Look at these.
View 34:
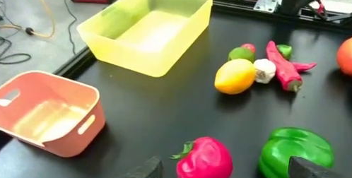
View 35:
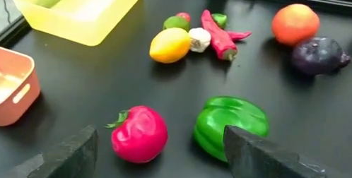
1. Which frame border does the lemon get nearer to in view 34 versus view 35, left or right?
right
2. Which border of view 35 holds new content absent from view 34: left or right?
right
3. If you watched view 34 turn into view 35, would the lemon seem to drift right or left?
left
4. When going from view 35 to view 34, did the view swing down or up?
up
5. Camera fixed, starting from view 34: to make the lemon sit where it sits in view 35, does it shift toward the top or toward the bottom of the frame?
toward the top
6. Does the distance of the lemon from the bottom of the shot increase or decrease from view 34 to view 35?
increase
